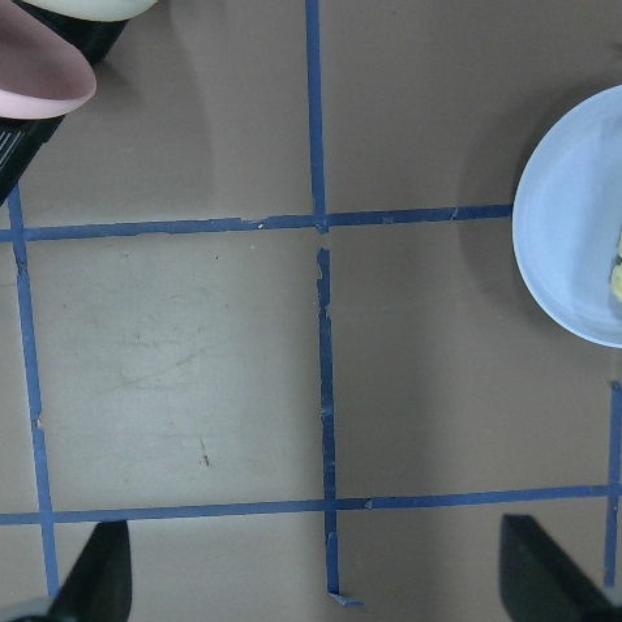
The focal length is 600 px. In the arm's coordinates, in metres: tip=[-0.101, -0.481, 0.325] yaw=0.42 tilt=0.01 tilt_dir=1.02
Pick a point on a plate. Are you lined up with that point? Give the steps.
Plate: pixel (579, 179)
Where the gripper would land: (276, 343)
Error right in the image ≈ 0.240 m
Error up in the image ≈ 0.125 m
Image right, in the arm's axes = (cos(yaw), sin(yaw)) = (cos(0.42), sin(0.42)) = (0.913, 0.408)
Image up, in the arm's axes = (-sin(yaw), cos(yaw)) = (-0.408, 0.913)
Move = error right * image right + error up * image up = 0.240 * (0.913, 0.408) + 0.125 * (-0.408, 0.913) = (0.168, 0.212) m
Goal = tip + move = (-0.101, -0.481) + (0.168, 0.212) = (0.067, -0.269) m
Length of the move = sqrt(0.168^2 + 0.212^2) = 0.270 m
Lined up (within 0.02 m)? 0.270 >= 0.02, so no
